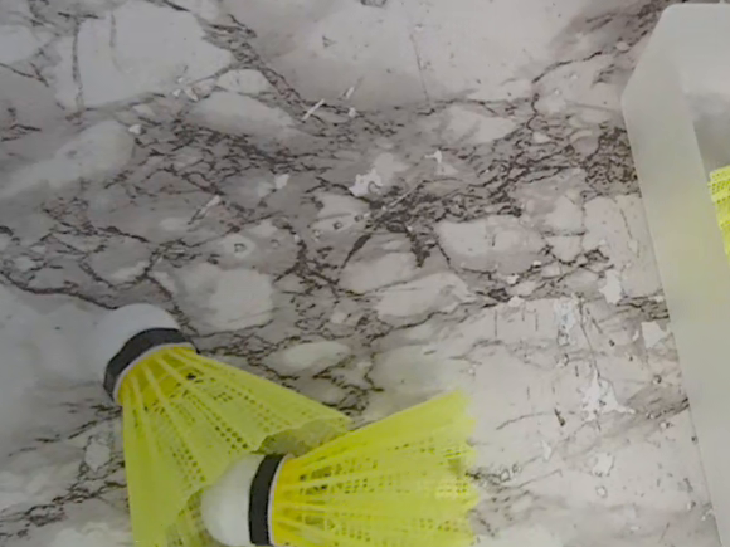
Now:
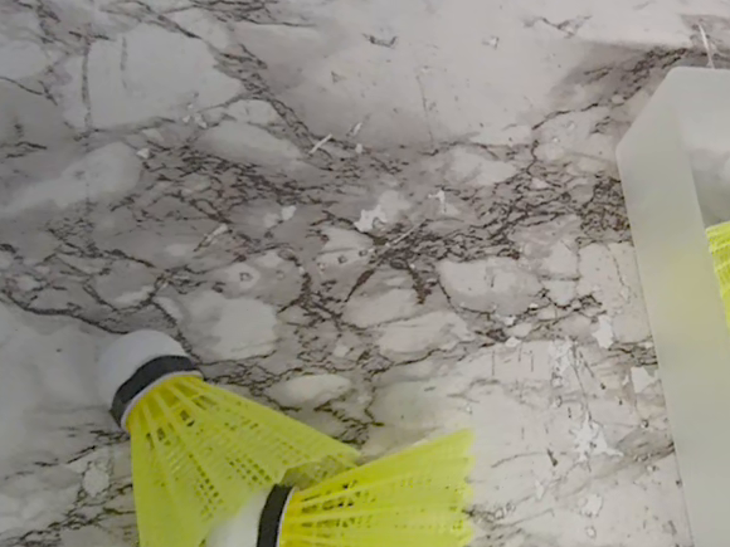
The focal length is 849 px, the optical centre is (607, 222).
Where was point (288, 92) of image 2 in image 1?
[279, 59]
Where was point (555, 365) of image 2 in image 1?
[561, 323]
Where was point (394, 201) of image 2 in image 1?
[390, 164]
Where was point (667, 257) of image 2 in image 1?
[671, 206]
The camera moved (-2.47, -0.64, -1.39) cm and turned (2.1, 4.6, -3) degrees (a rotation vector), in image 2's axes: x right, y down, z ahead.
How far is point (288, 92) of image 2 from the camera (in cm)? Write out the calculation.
Match in image 1: (279, 59)
Lens distortion: small, but non-square pixels can throw off triangulation
Depth ≈ 33.1 cm
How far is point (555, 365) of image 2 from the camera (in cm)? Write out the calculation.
Match in image 1: (561, 323)
Lens distortion: small, but non-square pixels can throw off triangulation
Depth ≈ 33.0 cm
